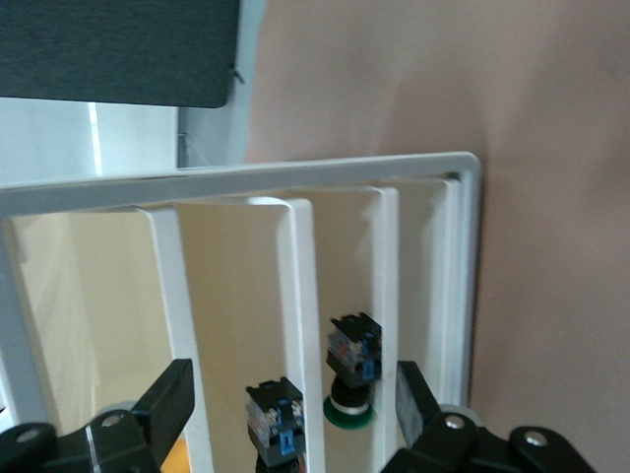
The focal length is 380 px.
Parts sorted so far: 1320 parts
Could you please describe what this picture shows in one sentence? A black gripper is positioned over a pale tray with dividers that holds small dark switch-like parts, one of which has a green rim.
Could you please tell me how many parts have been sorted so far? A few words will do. 1320 parts
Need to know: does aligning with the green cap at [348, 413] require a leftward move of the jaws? No
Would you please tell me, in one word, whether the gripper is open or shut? Open
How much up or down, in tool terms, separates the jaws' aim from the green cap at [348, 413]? Down by 7.2 centimeters
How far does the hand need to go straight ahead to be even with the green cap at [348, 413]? 10.5 centimeters
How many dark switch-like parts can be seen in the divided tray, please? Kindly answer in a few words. Two parts
